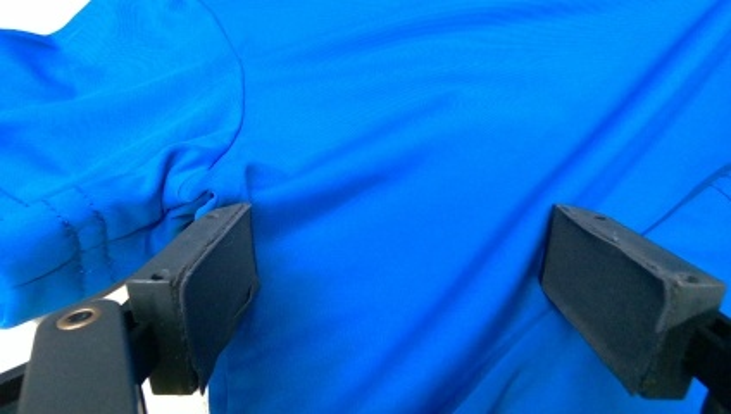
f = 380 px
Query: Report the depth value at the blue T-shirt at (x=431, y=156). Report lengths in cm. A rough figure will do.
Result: I'd say 11 cm.
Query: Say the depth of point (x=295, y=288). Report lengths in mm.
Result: Maybe 88 mm.
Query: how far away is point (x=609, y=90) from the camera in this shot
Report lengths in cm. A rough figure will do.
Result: 12 cm.
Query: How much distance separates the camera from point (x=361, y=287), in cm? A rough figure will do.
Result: 9 cm.
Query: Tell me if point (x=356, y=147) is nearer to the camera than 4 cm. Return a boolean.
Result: false
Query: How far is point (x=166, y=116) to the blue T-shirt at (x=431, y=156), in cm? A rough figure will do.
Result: I get 8 cm.
